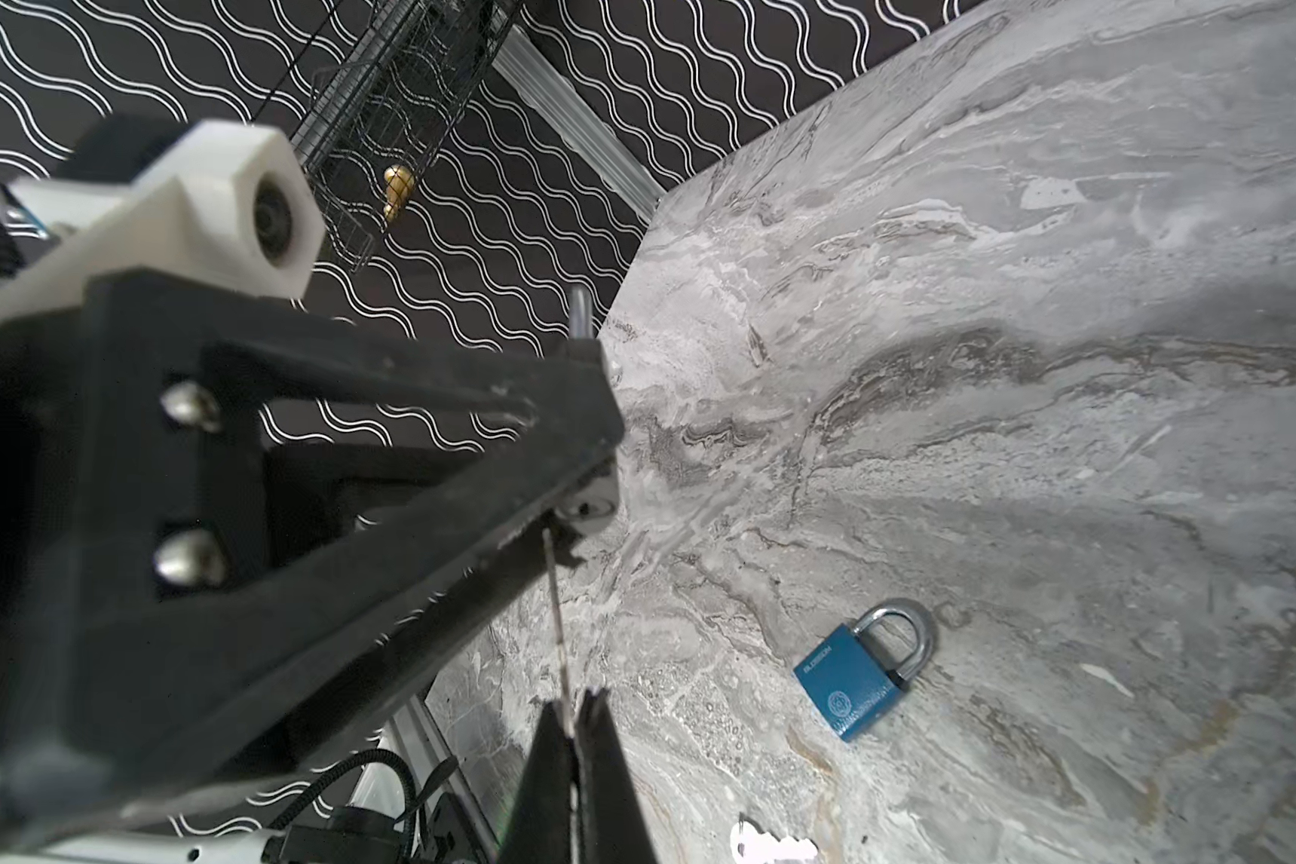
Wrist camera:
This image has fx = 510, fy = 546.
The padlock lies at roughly 23.3 cm from the camera.
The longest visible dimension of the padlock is 6.5 cm.
